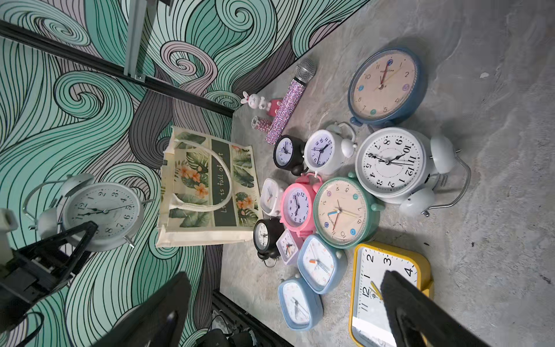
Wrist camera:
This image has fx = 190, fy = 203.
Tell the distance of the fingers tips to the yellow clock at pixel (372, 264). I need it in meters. ~0.284 metres
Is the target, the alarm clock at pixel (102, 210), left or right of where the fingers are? left
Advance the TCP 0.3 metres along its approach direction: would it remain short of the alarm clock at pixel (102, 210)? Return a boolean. false
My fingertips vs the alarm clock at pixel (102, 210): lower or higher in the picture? lower
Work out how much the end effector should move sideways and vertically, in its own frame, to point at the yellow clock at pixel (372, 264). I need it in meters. right: 0.146 metres, down: 0.182 metres
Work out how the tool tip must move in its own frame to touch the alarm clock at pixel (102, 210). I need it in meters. left: 0.317 metres, down: 0.120 metres, forward: 0.209 metres
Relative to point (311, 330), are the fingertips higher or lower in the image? higher
